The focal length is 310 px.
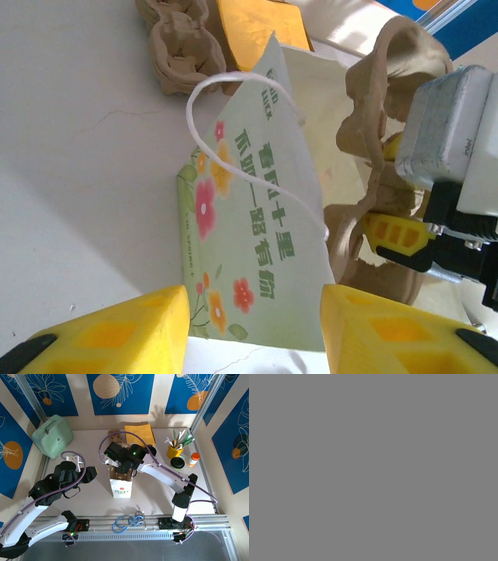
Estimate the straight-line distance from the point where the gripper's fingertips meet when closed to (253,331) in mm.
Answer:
173

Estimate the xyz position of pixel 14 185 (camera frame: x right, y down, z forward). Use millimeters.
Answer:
(-253, -1, 326)

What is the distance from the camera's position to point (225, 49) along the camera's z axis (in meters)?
0.504

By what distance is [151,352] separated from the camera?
2.47 inches

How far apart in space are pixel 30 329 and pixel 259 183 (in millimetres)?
268

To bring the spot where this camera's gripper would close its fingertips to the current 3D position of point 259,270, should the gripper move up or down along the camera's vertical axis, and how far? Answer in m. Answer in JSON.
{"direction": "down", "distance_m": 0.029}

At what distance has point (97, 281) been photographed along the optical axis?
13.13 inches

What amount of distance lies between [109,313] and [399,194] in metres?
0.180

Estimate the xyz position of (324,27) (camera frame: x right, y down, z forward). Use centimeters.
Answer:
(18.8, -40.0, 76.5)

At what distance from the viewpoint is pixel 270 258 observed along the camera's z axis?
0.727 feet

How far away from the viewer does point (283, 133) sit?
8.16 inches

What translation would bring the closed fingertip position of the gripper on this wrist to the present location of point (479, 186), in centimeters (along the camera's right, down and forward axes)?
(7.2, -3.5, 0.4)

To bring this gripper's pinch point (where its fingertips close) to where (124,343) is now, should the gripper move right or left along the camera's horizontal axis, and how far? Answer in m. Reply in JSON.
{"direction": "left", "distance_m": 0.027}

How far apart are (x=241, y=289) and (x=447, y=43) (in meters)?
0.843

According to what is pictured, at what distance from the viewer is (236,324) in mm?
270

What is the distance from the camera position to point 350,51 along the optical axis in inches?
34.06

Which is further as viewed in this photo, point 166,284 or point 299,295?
point 166,284

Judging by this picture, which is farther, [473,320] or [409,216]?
[473,320]

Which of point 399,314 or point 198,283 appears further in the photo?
point 198,283

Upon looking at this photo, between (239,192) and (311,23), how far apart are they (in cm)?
65.0

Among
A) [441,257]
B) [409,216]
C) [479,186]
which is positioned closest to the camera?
[479,186]

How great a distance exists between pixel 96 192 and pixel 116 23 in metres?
0.280

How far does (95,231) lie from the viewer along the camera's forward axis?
35.1cm

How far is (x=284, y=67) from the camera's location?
0.209 meters

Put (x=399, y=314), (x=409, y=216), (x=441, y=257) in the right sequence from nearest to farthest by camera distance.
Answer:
1. (x=399, y=314)
2. (x=441, y=257)
3. (x=409, y=216)

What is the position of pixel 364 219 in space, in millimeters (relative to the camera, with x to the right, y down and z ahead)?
(78, 22, 205)

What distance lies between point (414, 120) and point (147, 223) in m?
0.336
